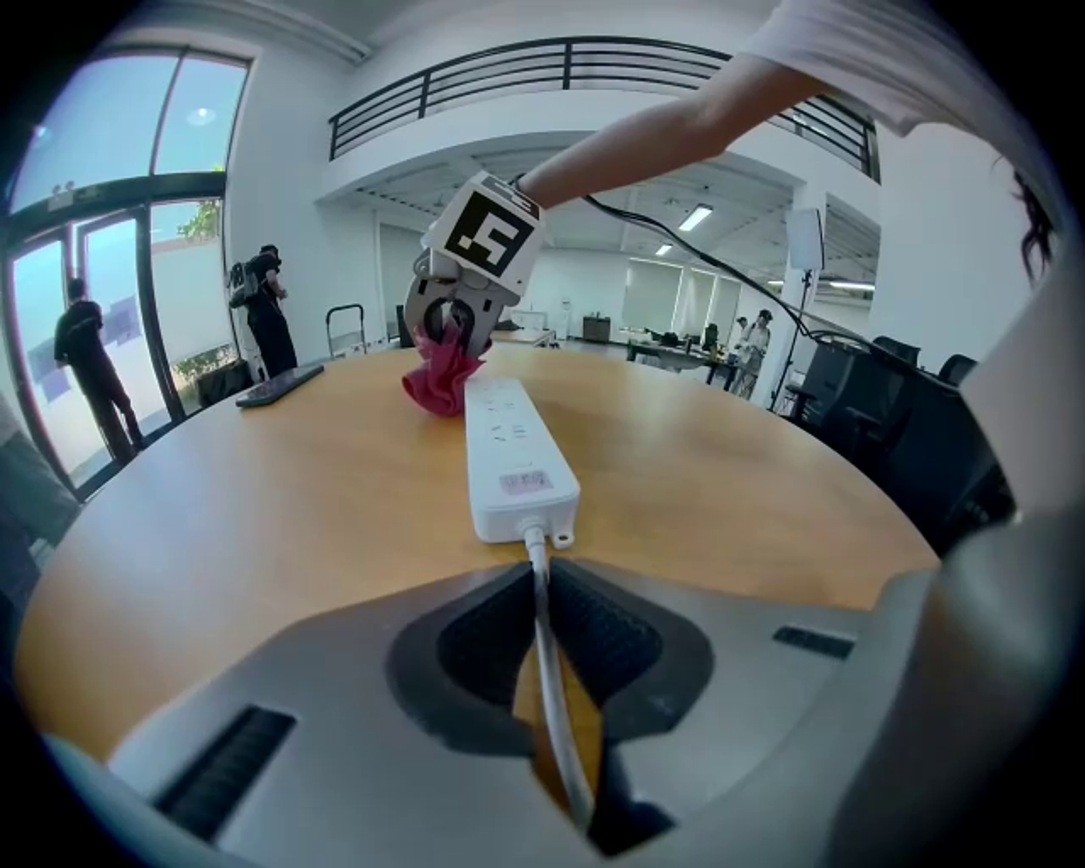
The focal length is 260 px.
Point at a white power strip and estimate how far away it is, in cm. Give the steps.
Position in the image: (511, 460)
Endpoints: (467, 462), (567, 462)
Size in the image = 567 − 467 = 100 px
Real size ≈ 5.9 cm
Depth = focal length × real size / size in the image = 260 × 5.9 / 100 = 15.3 cm
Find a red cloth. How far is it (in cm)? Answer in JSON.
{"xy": [443, 375], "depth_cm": 23.8}
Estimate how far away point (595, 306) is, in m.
4.630
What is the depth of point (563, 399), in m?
0.320
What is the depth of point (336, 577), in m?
0.097
